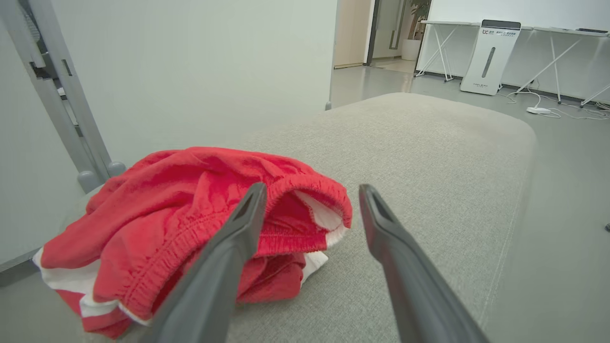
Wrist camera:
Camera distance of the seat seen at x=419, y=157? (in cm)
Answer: About 40.4 cm.
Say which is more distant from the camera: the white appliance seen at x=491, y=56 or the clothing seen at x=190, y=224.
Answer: The white appliance.
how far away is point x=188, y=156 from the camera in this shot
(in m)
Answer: About 0.179 m.
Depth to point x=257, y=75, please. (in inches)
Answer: About 33.3 in.
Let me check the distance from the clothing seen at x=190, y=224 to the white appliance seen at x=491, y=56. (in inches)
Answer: About 121.0 in.
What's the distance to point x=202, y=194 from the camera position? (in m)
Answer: About 0.163 m.
